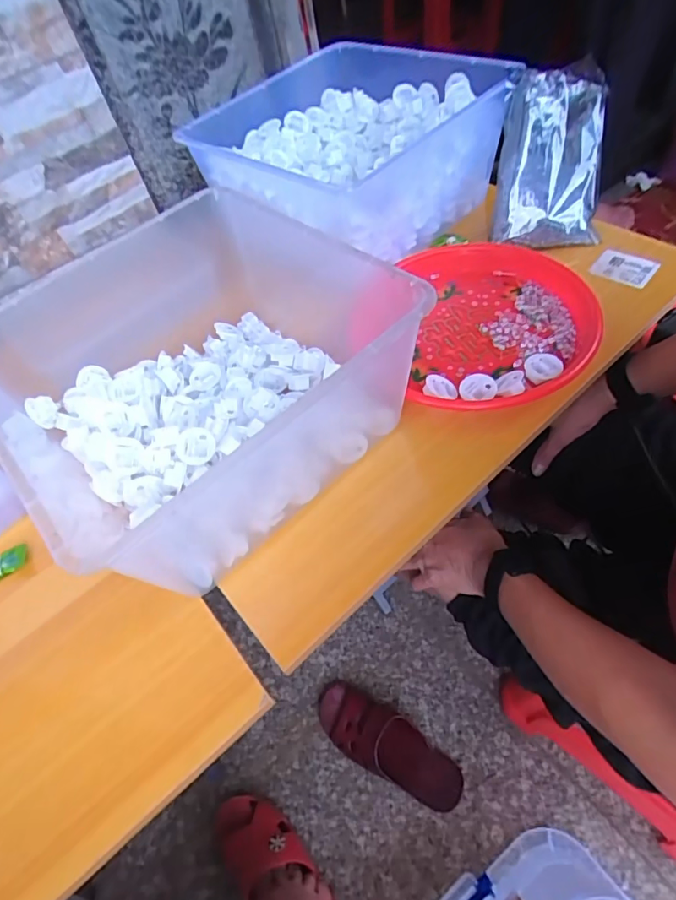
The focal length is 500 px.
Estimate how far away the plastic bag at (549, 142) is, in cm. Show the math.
Edge pixels: (556, 69), (543, 248)
Actual span across the view ≈ 19.8 cm
Span in pixels = √((556 - 543)² + (248 - 69)²) = 179 px
Depth = focal length · actual span / span in pixels = 500 · 19.8 / 179 = 55.3 cm
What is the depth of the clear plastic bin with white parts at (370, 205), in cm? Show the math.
Edge pixels: (174, 138), (500, 138)
Actual span across the view ≈ 40.7 cm
Span in pixels = 500 - 174 = 326 px
Depth = focal length · actual span / span in pixels = 500 · 40.7 / 326 = 62.4 cm
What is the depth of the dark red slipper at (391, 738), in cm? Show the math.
Edge pixels: (318, 699), (463, 792)
Actual span across the view ≈ 25.2 cm
Span in pixels = √((463 - 318)² + (792 - 699)²) = 172 px
Depth = focal length · actual span / span in pixels = 500 · 25.2 / 172 = 73.3 cm
